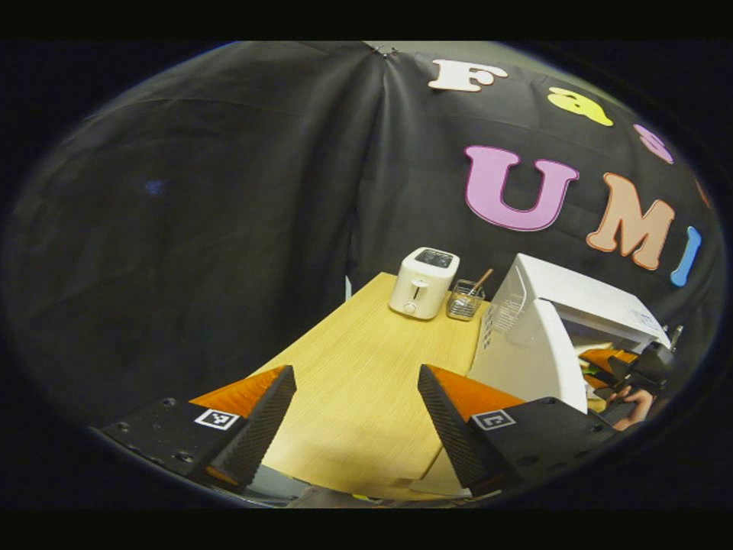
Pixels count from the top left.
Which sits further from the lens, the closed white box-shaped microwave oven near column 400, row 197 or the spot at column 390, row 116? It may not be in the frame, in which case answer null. null
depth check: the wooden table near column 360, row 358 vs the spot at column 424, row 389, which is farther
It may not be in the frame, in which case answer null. The wooden table near column 360, row 358 is further.
